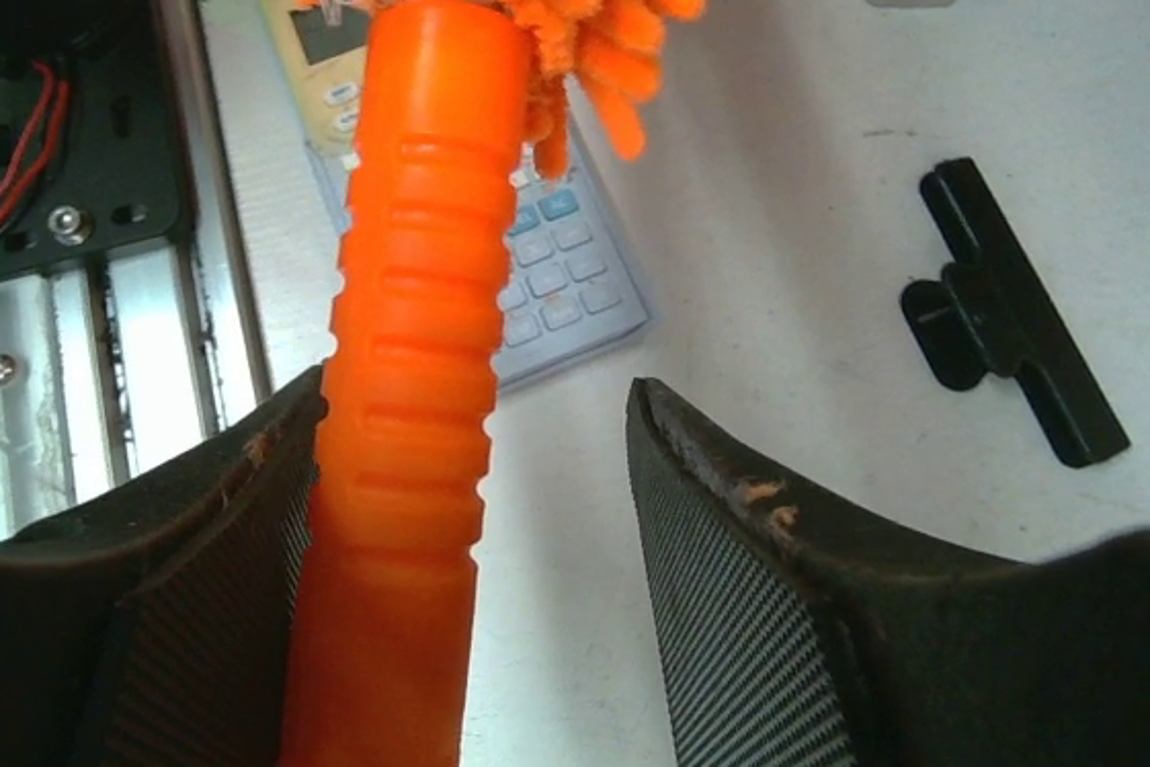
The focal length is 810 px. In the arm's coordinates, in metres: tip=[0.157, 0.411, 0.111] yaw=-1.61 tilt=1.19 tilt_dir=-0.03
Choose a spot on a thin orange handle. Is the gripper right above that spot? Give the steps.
Thin orange handle: at (388, 579)
Spot straight below the gripper: (489, 390)
Error right in the image ≈ -0.013 m
Error up in the image ≈ -0.033 m
Image right, in the arm's axes = (cos(yaw), sin(yaw)) = (cos(-1.61), sin(-1.61)) = (-0.039, -0.999)
Image up, in the arm's axes = (-sin(yaw), cos(yaw)) = (0.999, -0.039)
Move = error right · image right + error up · image up = -0.013 · (-0.039, -0.999) + (-0.033) · (0.999, -0.039) = (-0.032, 0.014) m
Goal = tip + move = (0.157, 0.411) + (-0.032, 0.014) = (0.125, 0.425) m
Length of the move = √((-0.032)² + 0.014²) = 0.035 m
Lined up (within 0.02 m)? 0.035 ≥ 0.02, so no
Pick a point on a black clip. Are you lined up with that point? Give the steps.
Black clip: at (980, 323)
Spot straight below the gripper: (489, 390)
Error right in the image ≈ 0.140 m
Error up in the image ≈ 0.038 m
Image right, in the arm's axes = (cos(yaw), sin(yaw)) = (cos(-1.61), sin(-1.61)) = (-0.039, -0.999)
Image up, in the arm's axes = (-sin(yaw), cos(yaw)) = (0.999, -0.039)
Move = error right · image right + error up · image up = 0.140 · (-0.039, -0.999) + 0.038 · (0.999, -0.039) = (0.033, -0.141) m
Goal = tip + move = (0.157, 0.411) + (0.033, -0.141) = (0.190, 0.270) m
Length of the move = √(0.033² + (-0.141)²) = 0.145 m
Lined up (within 0.02 m)? 0.145 ≥ 0.02, so no
